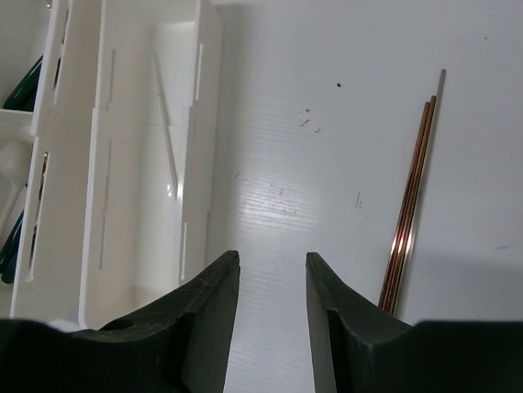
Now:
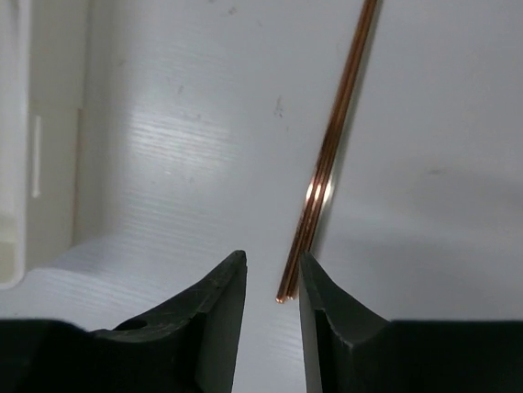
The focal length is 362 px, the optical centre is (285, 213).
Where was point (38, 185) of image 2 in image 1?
[184, 271]
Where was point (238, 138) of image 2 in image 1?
[326, 226]
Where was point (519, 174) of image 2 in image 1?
out of view
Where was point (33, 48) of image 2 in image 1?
[185, 178]
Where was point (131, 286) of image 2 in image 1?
[245, 348]
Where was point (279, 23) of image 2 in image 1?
[354, 136]
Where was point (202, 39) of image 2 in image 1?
[295, 153]
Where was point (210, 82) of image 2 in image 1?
[303, 184]
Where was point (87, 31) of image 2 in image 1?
[213, 155]
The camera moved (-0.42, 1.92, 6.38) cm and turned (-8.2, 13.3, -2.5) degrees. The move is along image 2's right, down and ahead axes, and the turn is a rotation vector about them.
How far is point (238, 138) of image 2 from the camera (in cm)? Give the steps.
Match in image 1: (326, 226)
Lens distortion: small
With the camera's turn undone = (326, 226) rotated by (8.2, -13.3, 2.5) degrees = (242, 174)
Shift in y = 174 - 138 = 36 px
Pixels from centre = 174 - 213 = -39 px
Depth = (focal length * move down - pixels from centre * move ahead) / shift = (362 * 1.92 - (-39) * 6.38) / 36 = (695.04 - (-248.82)) / 36 = 943.86 / 36 = 26.2 cm
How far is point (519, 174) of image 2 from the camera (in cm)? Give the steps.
Match in image 1: out of view, so can't triangulate
Estimated depth ≈ 25.7 cm
